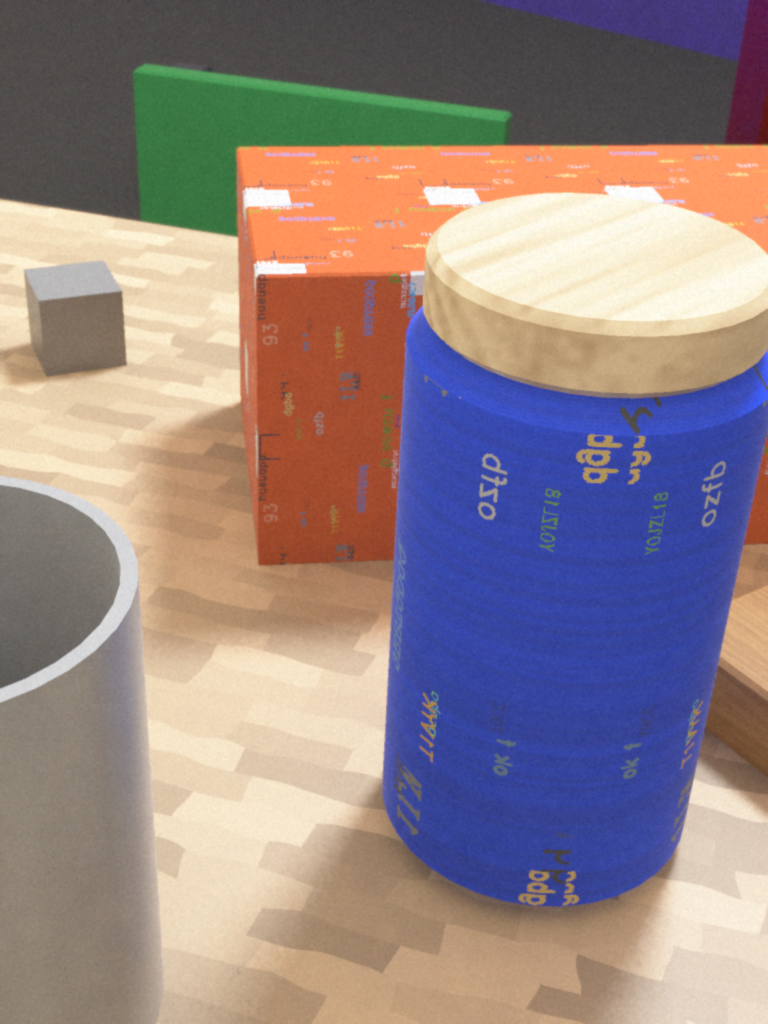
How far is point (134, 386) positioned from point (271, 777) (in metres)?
0.217

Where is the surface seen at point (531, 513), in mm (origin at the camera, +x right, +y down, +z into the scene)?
(27, 0, 263)

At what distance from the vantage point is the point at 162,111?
1.879 metres

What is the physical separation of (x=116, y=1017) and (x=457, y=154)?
0.306 metres

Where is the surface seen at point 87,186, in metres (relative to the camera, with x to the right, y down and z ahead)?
(-0.610, -0.670, 2.922)

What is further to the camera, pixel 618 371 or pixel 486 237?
pixel 486 237

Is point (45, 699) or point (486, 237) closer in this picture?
point (45, 699)

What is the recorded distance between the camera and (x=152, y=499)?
46.3 cm

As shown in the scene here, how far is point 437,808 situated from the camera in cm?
31.3

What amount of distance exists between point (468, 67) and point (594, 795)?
3.739 meters

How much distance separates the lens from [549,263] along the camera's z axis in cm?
26.5

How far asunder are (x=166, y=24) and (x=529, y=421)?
411.4 cm

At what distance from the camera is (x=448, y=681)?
0.294 m

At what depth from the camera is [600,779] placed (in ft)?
0.971

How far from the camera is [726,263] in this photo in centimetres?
26.9

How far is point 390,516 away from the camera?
42.9 centimetres

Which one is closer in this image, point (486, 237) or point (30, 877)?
point (30, 877)
